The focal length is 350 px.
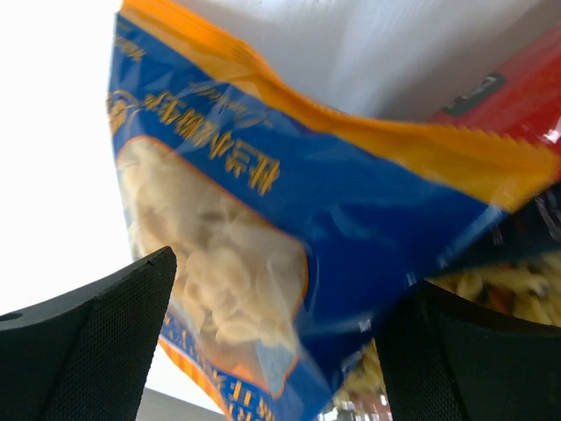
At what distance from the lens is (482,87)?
130 millimetres

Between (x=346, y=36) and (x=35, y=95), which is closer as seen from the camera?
(x=346, y=36)

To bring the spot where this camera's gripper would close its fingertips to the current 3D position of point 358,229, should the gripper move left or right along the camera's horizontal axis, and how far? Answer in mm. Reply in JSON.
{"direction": "right", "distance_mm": 29}

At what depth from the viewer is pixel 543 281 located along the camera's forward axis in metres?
0.113

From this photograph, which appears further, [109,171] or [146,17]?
[109,171]

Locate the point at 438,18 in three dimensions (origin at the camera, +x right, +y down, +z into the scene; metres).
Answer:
(0.070, -0.086, 0.150)

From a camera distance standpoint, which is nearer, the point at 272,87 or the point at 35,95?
the point at 272,87

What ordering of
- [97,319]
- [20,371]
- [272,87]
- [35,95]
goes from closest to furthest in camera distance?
1. [20,371]
2. [97,319]
3. [272,87]
4. [35,95]

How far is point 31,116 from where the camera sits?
0.718 ft

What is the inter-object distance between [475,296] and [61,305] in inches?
5.17

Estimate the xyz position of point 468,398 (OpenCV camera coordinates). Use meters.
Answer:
(0.037, 0.036, 0.066)

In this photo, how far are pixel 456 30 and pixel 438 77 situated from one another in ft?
0.067

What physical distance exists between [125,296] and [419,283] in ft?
0.285

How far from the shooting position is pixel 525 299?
0.116 metres

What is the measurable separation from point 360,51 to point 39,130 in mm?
208

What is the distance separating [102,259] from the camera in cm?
28.9

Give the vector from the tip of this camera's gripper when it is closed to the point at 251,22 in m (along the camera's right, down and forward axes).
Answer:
(-0.008, -0.109, 0.015)

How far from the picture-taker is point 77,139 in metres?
0.222

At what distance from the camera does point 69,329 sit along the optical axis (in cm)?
7.7

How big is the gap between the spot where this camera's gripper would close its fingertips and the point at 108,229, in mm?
173

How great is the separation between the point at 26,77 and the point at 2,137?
2.24 inches

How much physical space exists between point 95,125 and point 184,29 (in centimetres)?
9.6

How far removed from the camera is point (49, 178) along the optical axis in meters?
0.247

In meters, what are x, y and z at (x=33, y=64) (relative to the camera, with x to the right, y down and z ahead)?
(-0.143, -0.087, 0.198)

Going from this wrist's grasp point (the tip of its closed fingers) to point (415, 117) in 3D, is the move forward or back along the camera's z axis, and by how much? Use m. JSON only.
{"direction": "forward", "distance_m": 0.027}

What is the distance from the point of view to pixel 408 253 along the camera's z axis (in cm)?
9.5

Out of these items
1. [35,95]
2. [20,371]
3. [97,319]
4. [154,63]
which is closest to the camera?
[20,371]
